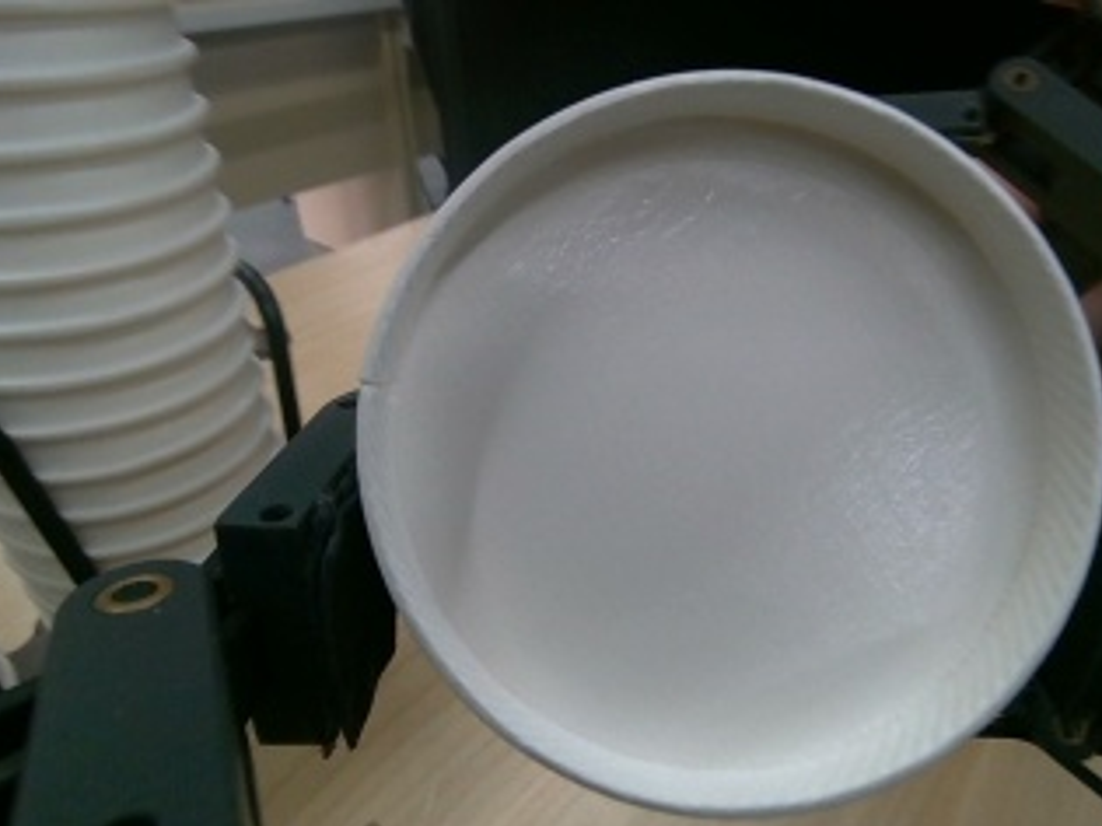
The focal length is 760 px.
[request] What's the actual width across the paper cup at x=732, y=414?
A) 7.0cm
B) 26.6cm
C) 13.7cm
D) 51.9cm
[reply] A) 7.0cm
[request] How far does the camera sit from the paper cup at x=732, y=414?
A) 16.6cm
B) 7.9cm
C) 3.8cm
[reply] B) 7.9cm
